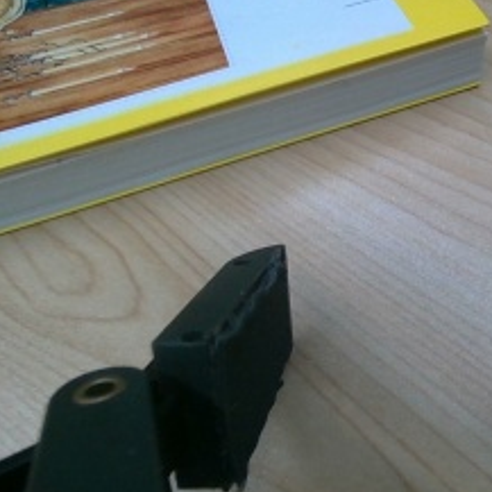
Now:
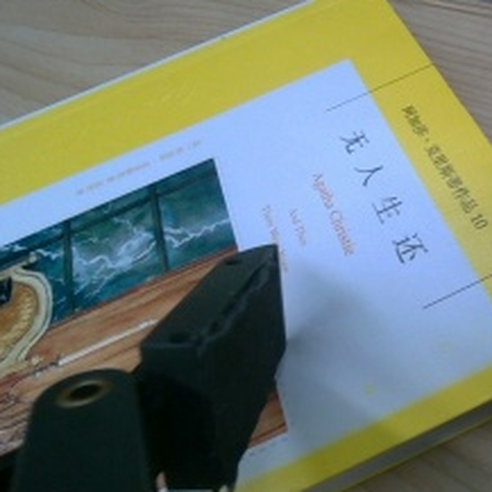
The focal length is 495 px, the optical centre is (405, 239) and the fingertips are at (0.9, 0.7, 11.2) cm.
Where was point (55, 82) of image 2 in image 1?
out of view
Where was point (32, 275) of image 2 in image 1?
out of view
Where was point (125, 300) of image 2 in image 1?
[93, 1]
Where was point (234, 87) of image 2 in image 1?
out of view
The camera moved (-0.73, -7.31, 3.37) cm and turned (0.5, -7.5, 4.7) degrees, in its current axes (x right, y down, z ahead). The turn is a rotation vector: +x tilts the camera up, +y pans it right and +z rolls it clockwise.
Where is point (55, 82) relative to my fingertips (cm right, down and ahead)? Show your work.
Same point in image 1: out of view, so can't triangulate
Depth by eye ≈ 19.2 cm
Right of the camera ≈ -13.7 cm
Down from the camera ≈ -6.2 cm
Offset = (right, down, depth) − fingertips = (-13.7, -6.2, 19.2) − (0.9, 0.7, 11.2) = (-14.6, -6.9, 8.0) cm
Between the fingers? no
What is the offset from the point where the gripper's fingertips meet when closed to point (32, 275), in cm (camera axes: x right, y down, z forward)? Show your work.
Same point in image 1: out of view, so can't triangulate
Depth by eye ≈ 12.6 cm
Right of the camera = (x − centre x) × depth / focal length = (32 − 405) × 12.6 / 495 = -9.5 cm
Down from the camera = (y − centre y) × depth / focal length = (275 − 239) × 12.6 / 495 = 0.9 cm
Offset = (right, down, depth) − fingertips = (-9.5, 0.9, 12.6) − (0.9, 0.7, 11.2) = (-10.4, 0.2, 1.4) cm
Between the fingers? no
